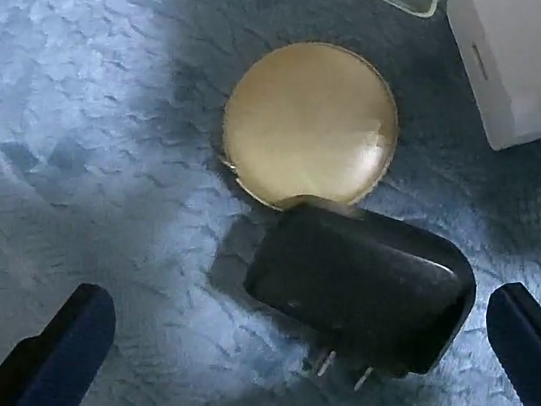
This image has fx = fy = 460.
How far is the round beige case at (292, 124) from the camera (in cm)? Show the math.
Physical size ≈ 5.2 cm
Endpoints: (222, 123), (398, 127)
Apparent size = √((398 - 222)² + (127 - 123)²) = 176 px
Depth = focal length · physical size / apparent size = 460 · 5.2 / 176 = 13.6 cm
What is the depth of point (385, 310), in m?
0.110
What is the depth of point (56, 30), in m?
0.173
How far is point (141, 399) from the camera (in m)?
0.140
